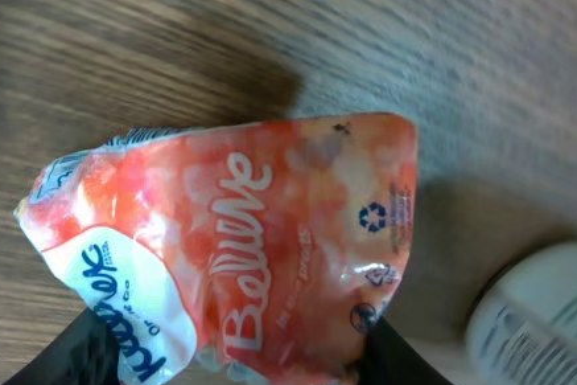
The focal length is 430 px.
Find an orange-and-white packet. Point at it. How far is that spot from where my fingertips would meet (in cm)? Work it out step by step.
Where the fingertips would meet: pixel (231, 305), depth ~ 9.5 cm
Orange-and-white packet: pixel (223, 233), depth ~ 7.2 cm
Forward = object depth - fingertip depth = 7.2 - 9.5 = -2.3 cm
Right of the fingertips ~ -0.1 cm
Down from the fingertips ~ -2.0 cm
Total distance = sqrt(forward**2 + right**2 + down**2) = sqrt((-2.3)**2 + (-0.1)**2 + (-2.0)**2) = 3.0 cm
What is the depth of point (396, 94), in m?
0.113
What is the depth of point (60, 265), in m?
0.074
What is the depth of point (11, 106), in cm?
8.8
